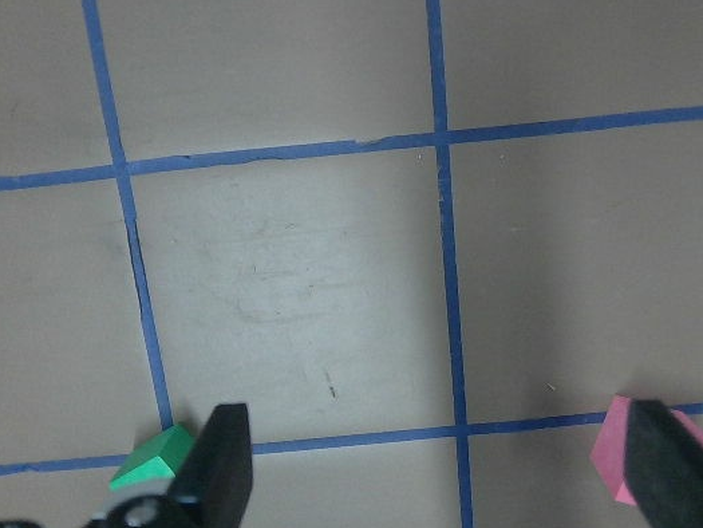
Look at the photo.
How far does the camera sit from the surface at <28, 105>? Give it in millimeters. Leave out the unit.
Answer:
469
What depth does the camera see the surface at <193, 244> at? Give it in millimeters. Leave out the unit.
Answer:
488
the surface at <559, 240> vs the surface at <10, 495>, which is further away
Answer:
surface at <10, 495>
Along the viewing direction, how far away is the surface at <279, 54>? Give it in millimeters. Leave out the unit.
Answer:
451
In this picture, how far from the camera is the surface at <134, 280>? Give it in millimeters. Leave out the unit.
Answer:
497
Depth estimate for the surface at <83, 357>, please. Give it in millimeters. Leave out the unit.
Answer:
514
